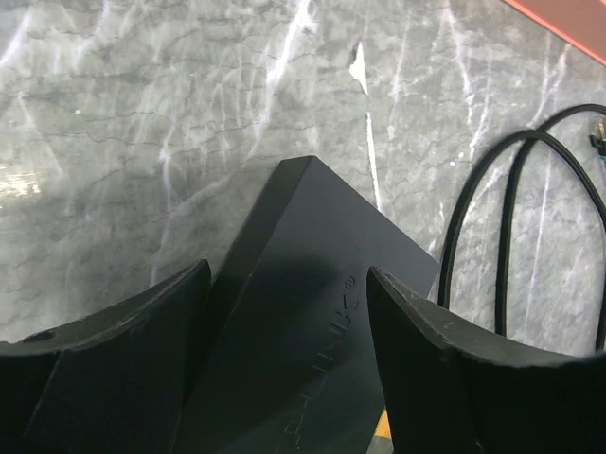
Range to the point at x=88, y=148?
approx. 130 mm

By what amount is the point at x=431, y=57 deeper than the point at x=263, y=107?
approx. 58 mm

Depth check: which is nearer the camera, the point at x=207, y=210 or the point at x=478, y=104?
the point at x=207, y=210

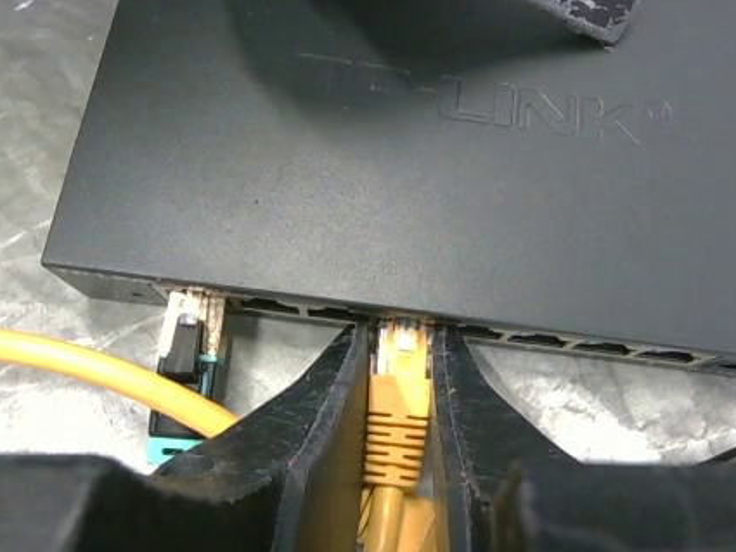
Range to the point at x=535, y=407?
approx. 154 mm

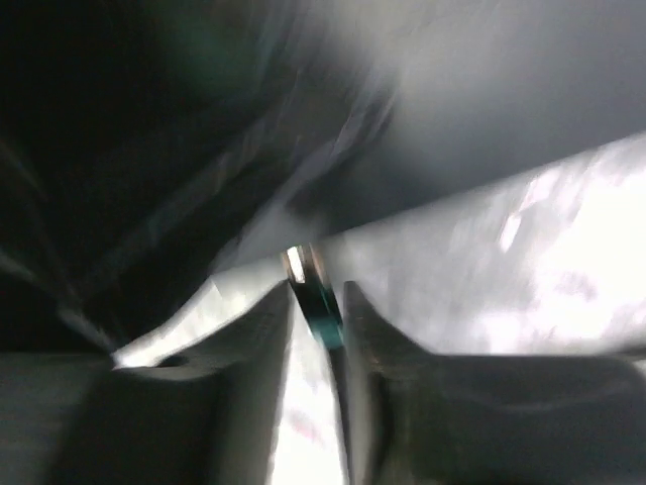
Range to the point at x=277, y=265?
approx. 161 mm

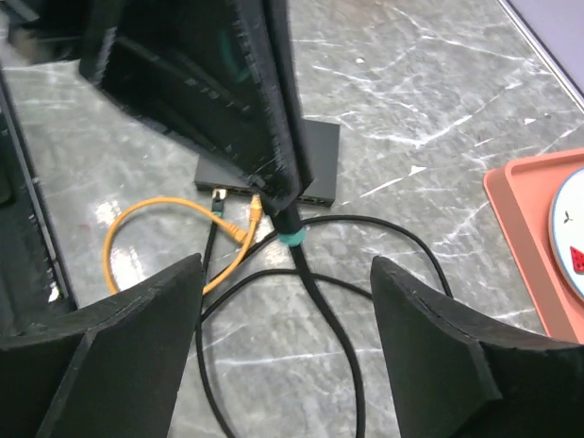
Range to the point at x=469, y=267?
approx. 434 mm

